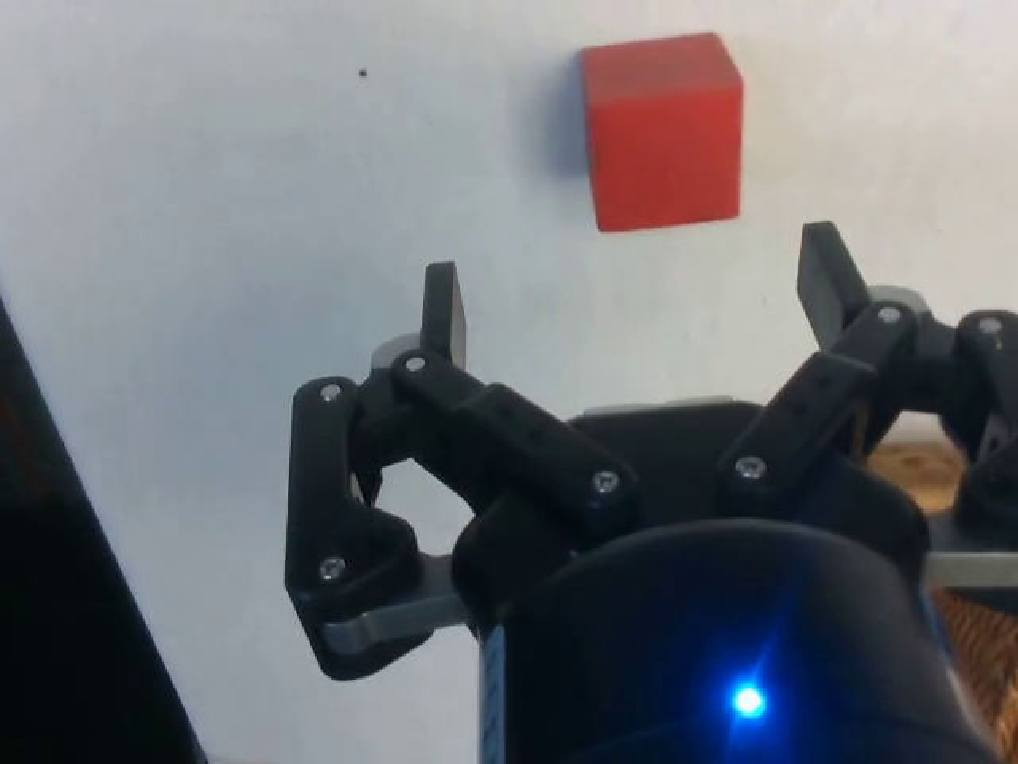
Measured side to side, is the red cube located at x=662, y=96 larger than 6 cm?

No.

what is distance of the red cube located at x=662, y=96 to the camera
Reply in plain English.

The red cube located at x=662, y=96 is at a depth of 30.6 cm.

